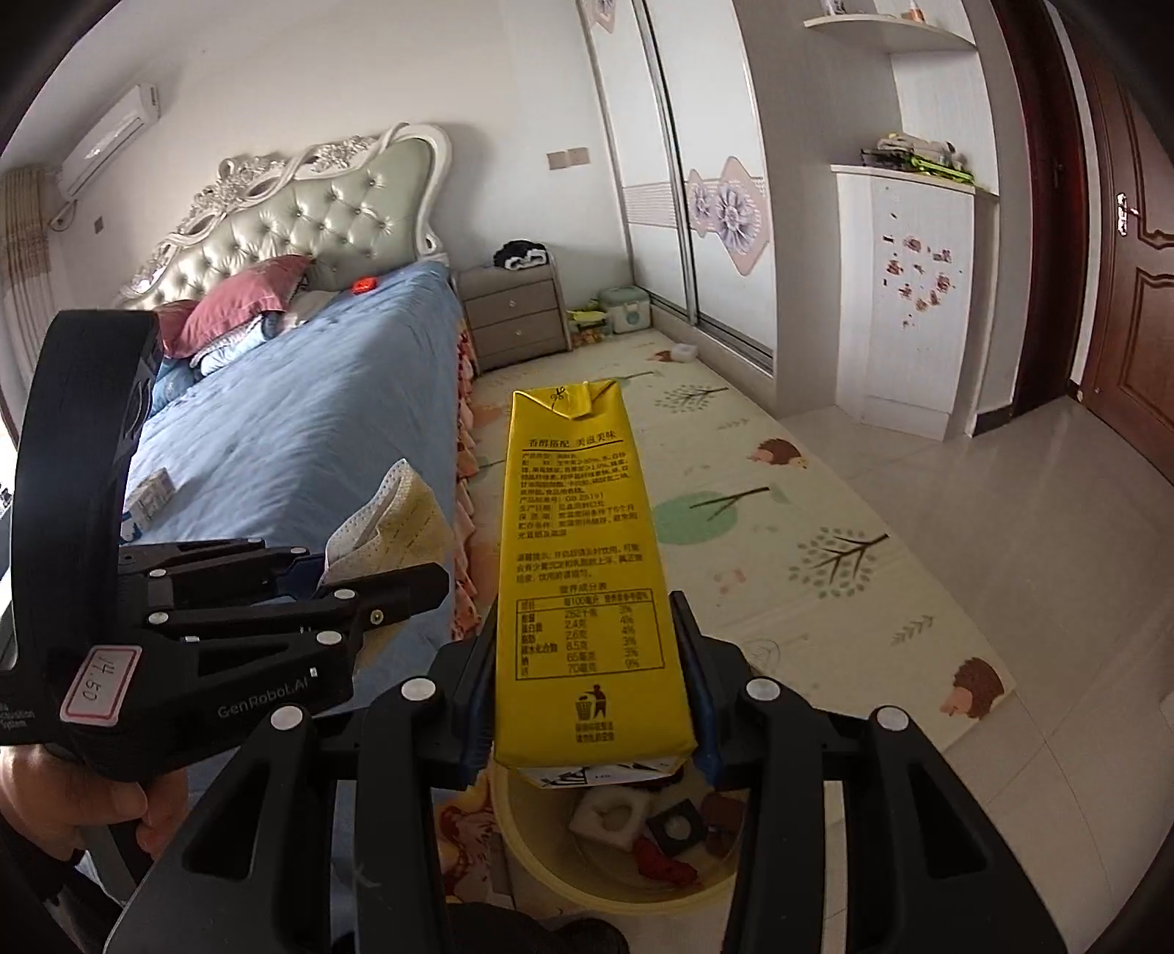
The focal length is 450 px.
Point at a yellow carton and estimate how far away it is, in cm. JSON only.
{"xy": [593, 707], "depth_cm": 7.7}
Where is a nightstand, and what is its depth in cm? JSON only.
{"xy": [511, 310], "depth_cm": 173.7}
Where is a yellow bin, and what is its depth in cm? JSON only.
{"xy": [585, 882], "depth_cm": 33.7}
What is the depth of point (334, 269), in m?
1.628
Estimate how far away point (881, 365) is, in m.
1.010
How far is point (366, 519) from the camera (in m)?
0.159
